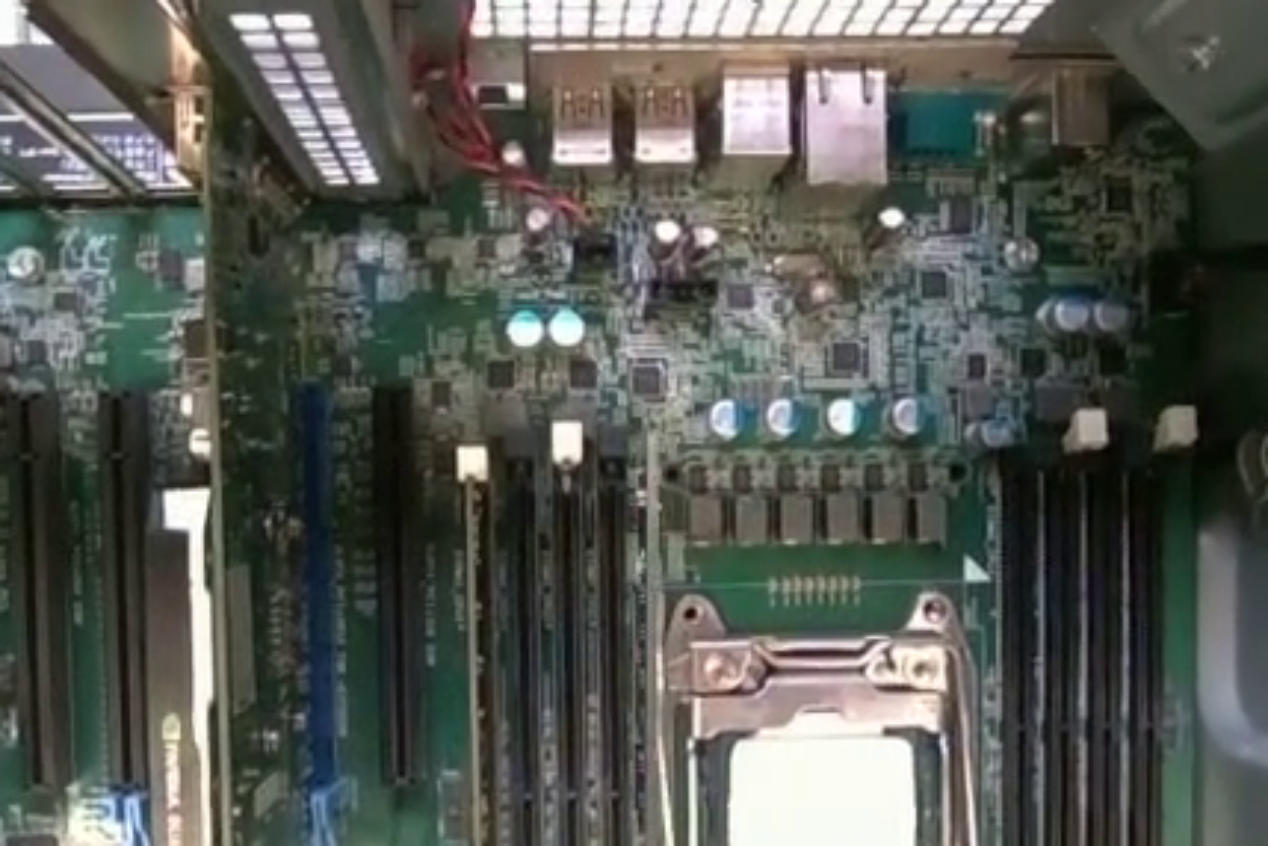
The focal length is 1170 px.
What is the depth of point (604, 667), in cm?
26.7
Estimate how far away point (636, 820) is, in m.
0.27
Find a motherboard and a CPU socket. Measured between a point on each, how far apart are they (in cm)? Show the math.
Motherboard: pixel (326, 599), depth ≈ 26.6 cm
CPU socket: pixel (826, 764), depth ≈ 26.6 cm
Offset across the image ≈ 12.0 cm
Depth offset = 26.6 - 26.6 = 0.0 cm
Straight-line distance = √(offset across the image² + depth offset²) = √(12.0² + 0.0²) = 12.0 cm
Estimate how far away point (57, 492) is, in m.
0.26
